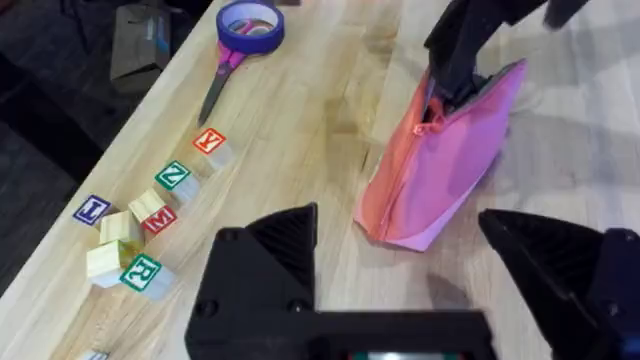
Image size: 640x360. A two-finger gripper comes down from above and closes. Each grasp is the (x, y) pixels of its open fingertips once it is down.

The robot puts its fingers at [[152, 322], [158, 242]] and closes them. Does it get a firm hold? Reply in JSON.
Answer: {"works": true}

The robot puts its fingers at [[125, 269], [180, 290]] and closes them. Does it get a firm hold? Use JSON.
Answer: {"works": false, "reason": "blocked"}

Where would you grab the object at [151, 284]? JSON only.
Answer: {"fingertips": [[130, 313], [175, 251]]}

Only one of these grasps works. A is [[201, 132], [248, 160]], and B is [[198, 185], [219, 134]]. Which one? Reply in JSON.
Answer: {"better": "A", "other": "blocked"}

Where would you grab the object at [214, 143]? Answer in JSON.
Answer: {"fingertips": [[192, 155], [239, 151]]}

